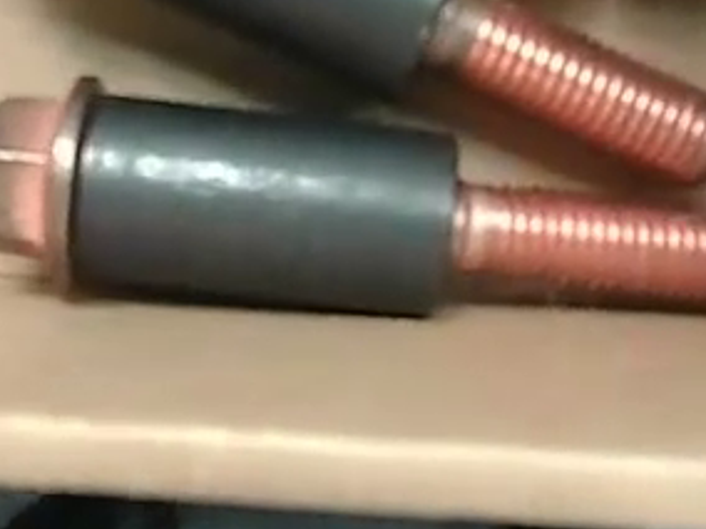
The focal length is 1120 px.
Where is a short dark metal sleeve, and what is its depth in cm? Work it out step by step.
Pixel: (257, 207)
Opposite edges: (78, 191), (450, 225)
Span in the image = √((450 − 78)² + (225 − 191)²) = 374 px
Real span ≈ 3.3 cm
Distance from the camera = focal length × real span ÷ span in the image = 1120 × 3.3 ÷ 374 = 9.9 cm
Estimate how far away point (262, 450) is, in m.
0.070
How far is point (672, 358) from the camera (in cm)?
9.7
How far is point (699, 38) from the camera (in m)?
0.115
